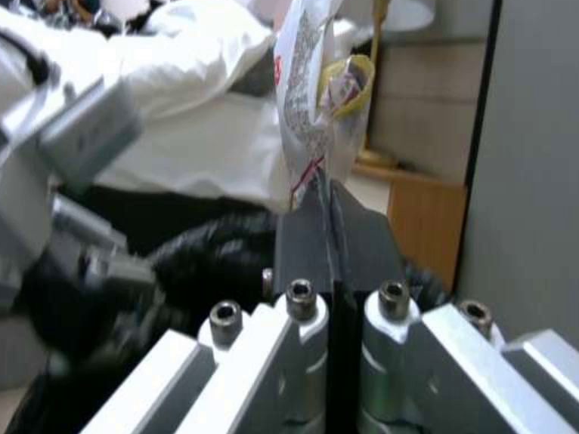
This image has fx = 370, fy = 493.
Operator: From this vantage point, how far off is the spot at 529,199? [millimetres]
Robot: Around 914 mm.
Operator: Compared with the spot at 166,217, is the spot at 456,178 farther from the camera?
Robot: Yes.
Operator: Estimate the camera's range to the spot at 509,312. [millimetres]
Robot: Around 954 mm.
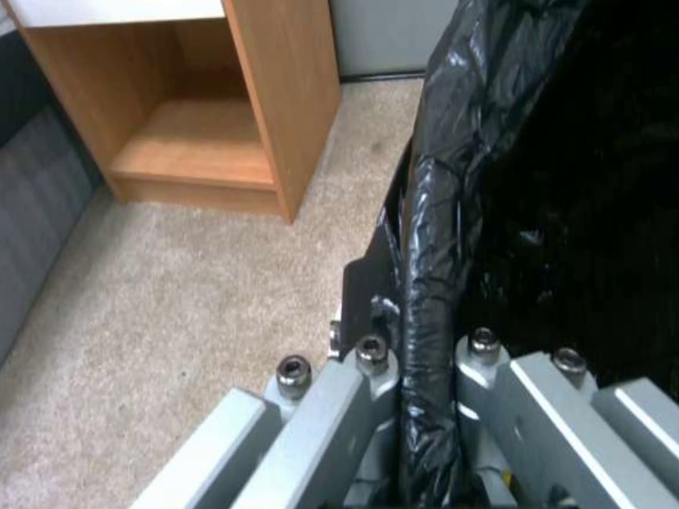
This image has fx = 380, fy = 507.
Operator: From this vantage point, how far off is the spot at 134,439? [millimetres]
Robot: Around 507 mm.
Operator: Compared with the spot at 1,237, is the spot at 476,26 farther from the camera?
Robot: No.
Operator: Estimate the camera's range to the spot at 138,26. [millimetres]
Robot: Around 788 mm.
